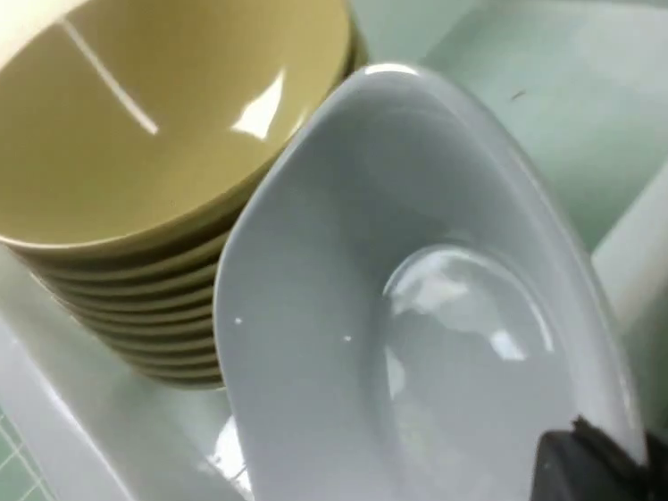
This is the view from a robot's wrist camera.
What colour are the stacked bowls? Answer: The stacked bowls are a yellowish tan.
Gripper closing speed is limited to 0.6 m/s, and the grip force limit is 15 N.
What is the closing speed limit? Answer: 0.6 m/s
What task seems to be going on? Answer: Handling or sorting dishes
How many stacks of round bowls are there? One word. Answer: One
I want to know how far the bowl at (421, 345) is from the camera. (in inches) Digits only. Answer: 7.2
